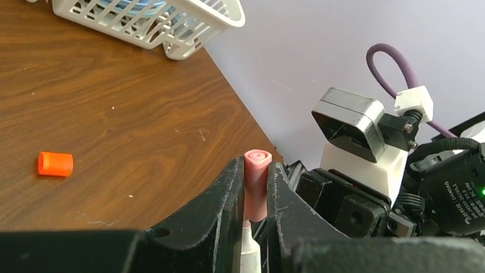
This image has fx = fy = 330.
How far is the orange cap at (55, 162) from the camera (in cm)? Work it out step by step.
Real span ≈ 2.8 cm
Opposite edges: (54, 177), (56, 152)
Span in the image = √((56 − 54)² + (177 − 152)²) = 25 px
Distance = focal length × real span ÷ span in the image = 330 × 2.8 ÷ 25 = 37.0 cm
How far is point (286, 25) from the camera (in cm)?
81.2
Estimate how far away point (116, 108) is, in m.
0.492
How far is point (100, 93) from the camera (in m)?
0.483
